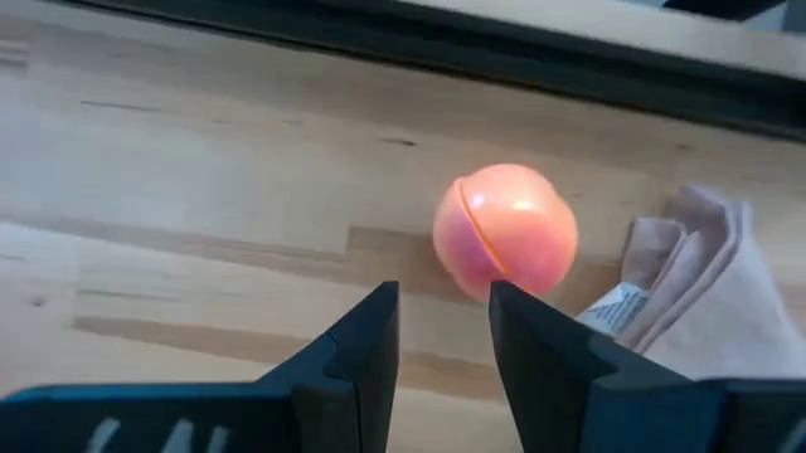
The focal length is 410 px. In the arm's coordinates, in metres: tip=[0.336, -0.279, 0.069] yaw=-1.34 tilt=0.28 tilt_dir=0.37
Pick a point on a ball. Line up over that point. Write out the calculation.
Ball: pixel (506, 233)
Where the gripper would land: (442, 267)
Gap right in the image ≈ 0.022 m
Gap up in the image ≈ 0.014 m
Image right, in the arm's axes = (cos(yaw), sin(yaw)) = (cos(-1.34), sin(-1.34)) = (0.229, -0.973)
Image up, in the arm's axes = (-sin(yaw), cos(yaw)) = (0.973, 0.229)
Move = gap right · image right + gap up · image up = 0.022 · (0.229, -0.973) + 0.014 · (0.973, 0.229) = (0.019, -0.018) m
Target = tip + move = (0.336, -0.279) + (0.019, -0.018) = (0.355, -0.297) m
Distance to move = √(0.019² + (-0.018)²) = 0.026 m
Lined up before moving (within 0.02 m)? 0.026 ≥ 0.02, so no
